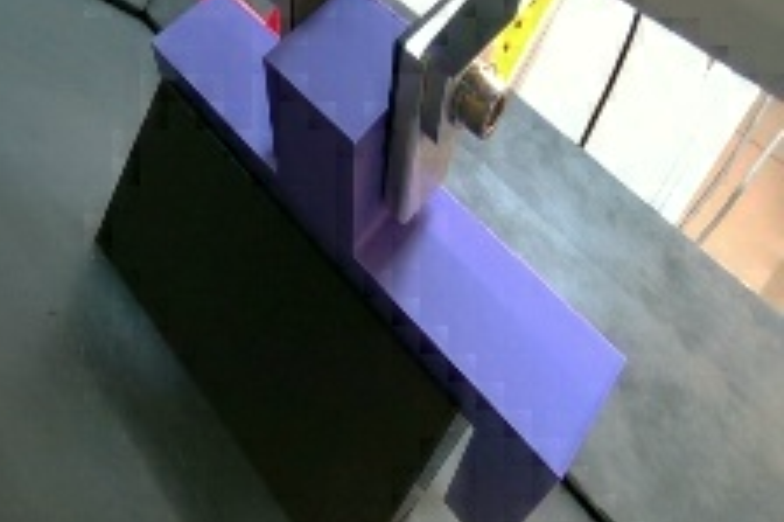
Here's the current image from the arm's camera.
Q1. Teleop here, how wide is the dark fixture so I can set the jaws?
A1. 5.0 cm

